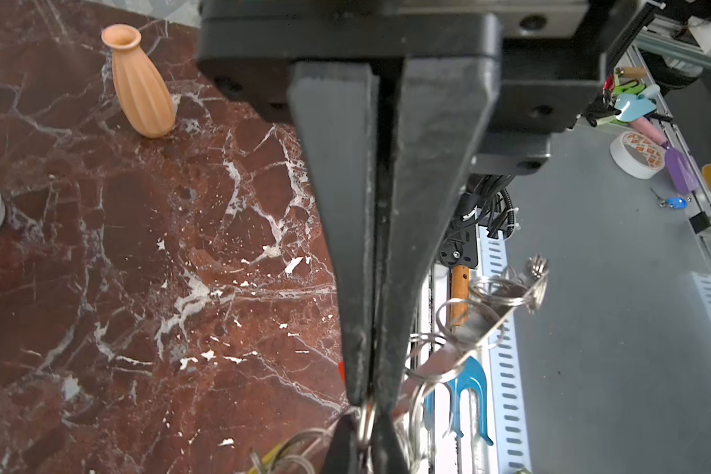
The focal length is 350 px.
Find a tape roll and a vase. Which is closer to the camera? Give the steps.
Tape roll: pixel (638, 156), depth ≈ 65.1 cm
Vase: pixel (141, 89), depth ≈ 42.9 cm
Compare the depths: 42.9 < 65.1
Closer: vase
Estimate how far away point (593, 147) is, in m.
0.68
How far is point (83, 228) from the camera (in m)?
0.41
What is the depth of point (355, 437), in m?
0.08
